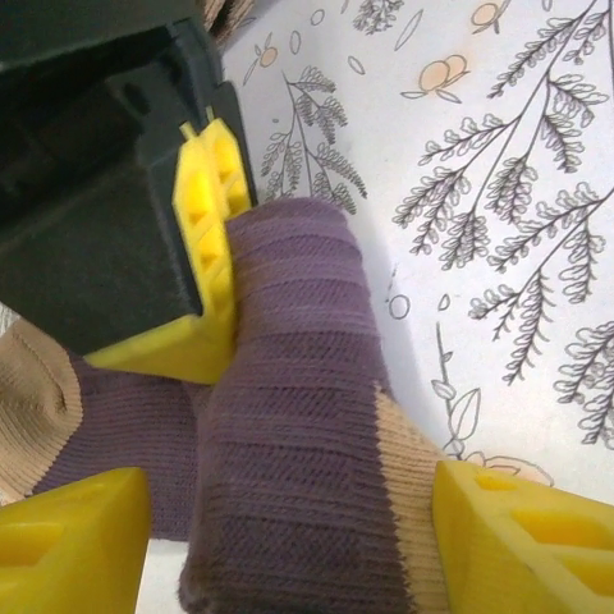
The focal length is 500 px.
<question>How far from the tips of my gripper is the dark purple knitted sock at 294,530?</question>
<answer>0.7 cm</answer>
